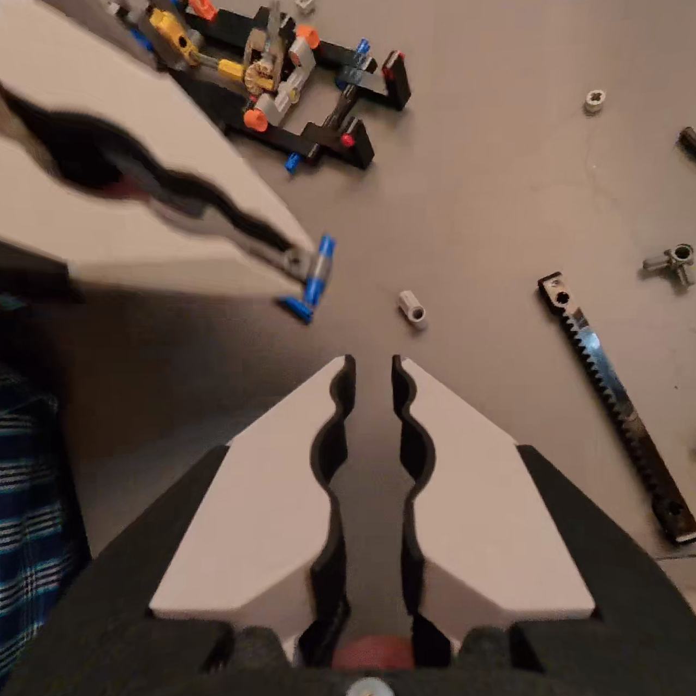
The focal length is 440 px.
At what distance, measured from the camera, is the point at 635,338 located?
15.7 centimetres

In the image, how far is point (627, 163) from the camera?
0.18 metres

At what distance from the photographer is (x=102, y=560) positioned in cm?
6.8

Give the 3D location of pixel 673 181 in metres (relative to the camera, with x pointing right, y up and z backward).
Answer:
(0.127, 0.063, -0.173)

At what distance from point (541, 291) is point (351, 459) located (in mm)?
100

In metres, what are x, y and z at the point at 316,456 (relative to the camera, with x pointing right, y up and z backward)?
(-0.006, -0.023, -0.089)

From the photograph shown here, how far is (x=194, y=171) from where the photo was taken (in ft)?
0.45

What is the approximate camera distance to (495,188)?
19.5 centimetres

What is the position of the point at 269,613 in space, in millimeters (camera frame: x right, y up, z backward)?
(-11, -39, -61)

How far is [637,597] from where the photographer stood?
5.8cm

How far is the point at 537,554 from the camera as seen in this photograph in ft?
0.21

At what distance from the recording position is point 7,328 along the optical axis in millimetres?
249

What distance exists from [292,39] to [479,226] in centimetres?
13.5

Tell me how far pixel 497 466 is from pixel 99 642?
7.1 centimetres

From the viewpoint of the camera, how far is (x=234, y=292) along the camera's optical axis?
0.14 meters
